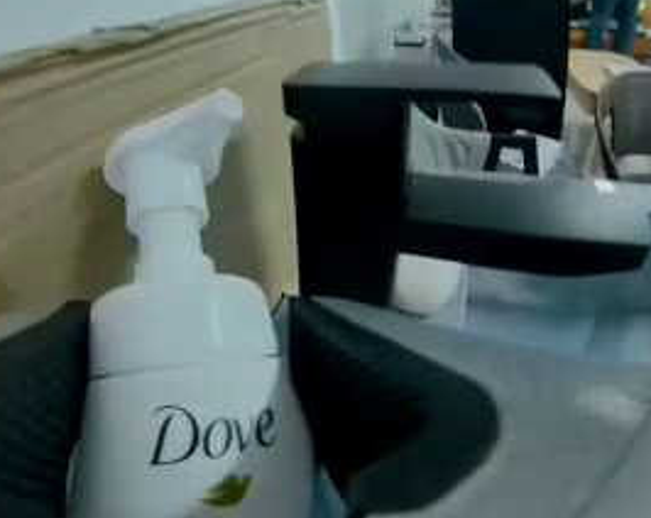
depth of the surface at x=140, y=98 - 10.7 centimetres
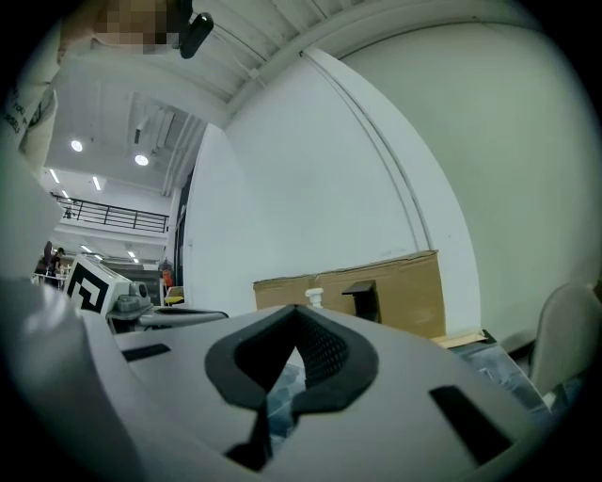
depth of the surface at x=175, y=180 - 410.3 centimetres
